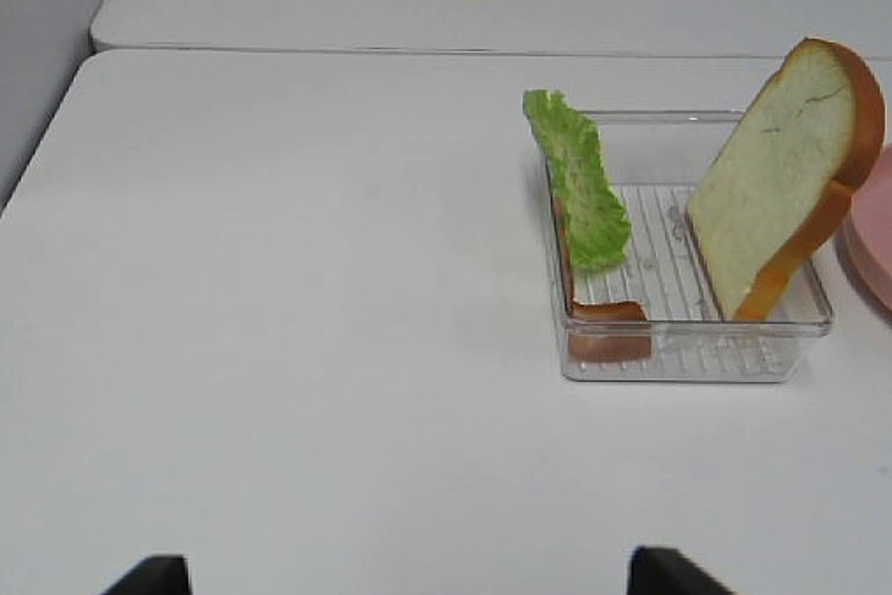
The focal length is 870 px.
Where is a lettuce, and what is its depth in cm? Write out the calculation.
Pixel: (597, 227)
Edges: (553, 93), (608, 267)
Size in the image = √((608 − 553)² + (267 − 93)²) = 182 px
Actual size ≈ 10.8 cm
Depth = focal length × actual size / size in the image = 870 × 10.8 / 182 = 51.6 cm
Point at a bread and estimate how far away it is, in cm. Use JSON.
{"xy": [778, 189], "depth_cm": 45.9}
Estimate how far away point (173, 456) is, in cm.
43.9
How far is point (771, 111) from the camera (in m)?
0.48
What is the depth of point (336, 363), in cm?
48.1
